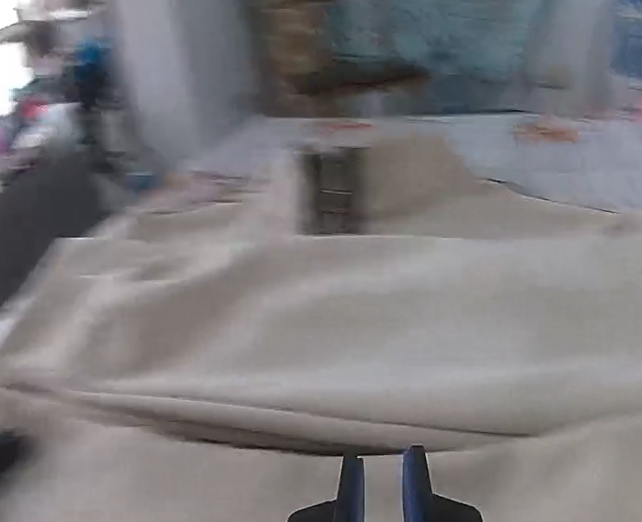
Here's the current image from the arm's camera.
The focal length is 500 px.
Which of the spot at pixel (398, 423) and the spot at pixel (135, 269) is at the front, depth-wise?
The spot at pixel (398, 423) sits closer.
Which is closer to the camera if you compare the spot at pixel (424, 408) and the spot at pixel (25, 274)?
It's the spot at pixel (424, 408).
Could you check if the spot at pixel (550, 261) is closer to the camera than 600 millimeters? Write 1 for yes and 0 for no.
1
Range to the spot at pixel (72, 359)?
Somewhere near 255 millimeters.
The spot at pixel (169, 160) — depth?
About 1873 millimeters.
how far apart the spot at pixel (25, 274) and the spot at pixel (135, 269)
I get 1369 millimeters.
